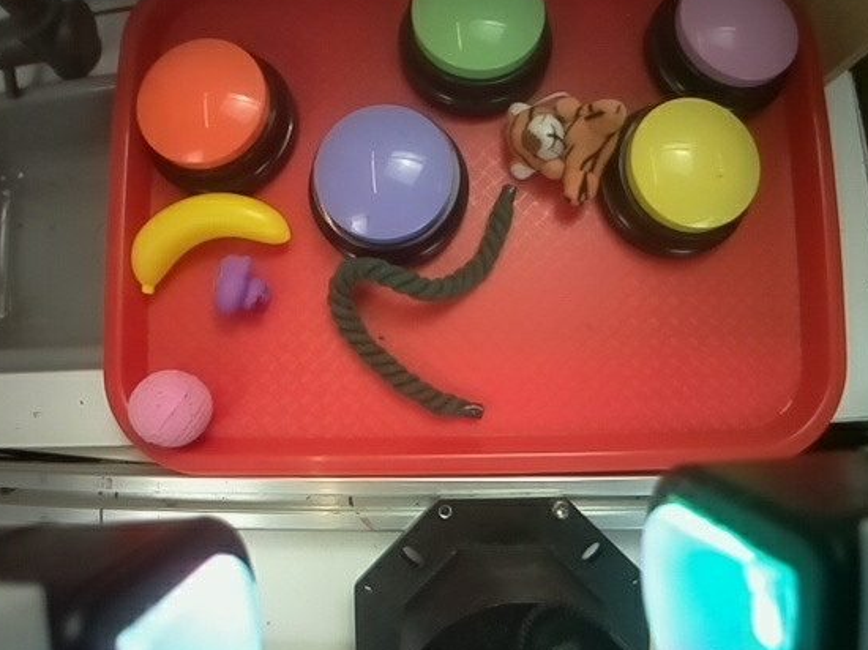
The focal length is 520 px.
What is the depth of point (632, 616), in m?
0.266
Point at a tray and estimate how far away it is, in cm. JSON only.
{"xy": [688, 403], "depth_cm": 29.4}
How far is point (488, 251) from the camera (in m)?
0.283
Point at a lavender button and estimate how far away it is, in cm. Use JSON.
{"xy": [389, 172], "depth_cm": 25.9}
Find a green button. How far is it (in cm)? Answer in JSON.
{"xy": [477, 26], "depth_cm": 26.7}
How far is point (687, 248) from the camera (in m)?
0.285
